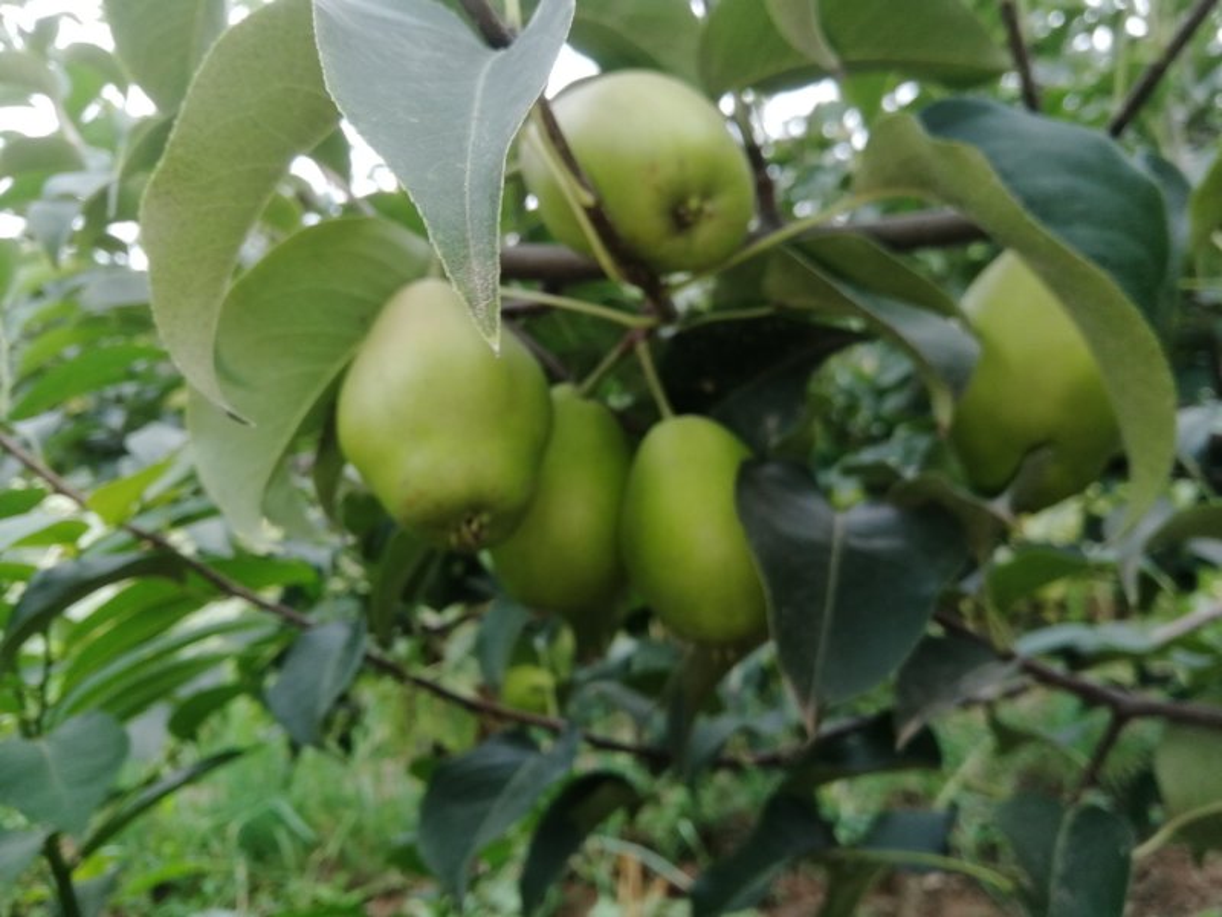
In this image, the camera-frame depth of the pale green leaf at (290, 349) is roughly 462 millimeters.
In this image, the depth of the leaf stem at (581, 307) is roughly 479 millimeters.
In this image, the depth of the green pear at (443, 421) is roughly 430 millimeters.
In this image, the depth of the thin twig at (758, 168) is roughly 530 millimeters.
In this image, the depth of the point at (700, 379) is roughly 520 millimeters.
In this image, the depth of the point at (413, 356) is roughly 434 millimeters.
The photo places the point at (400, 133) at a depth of 315 millimeters.
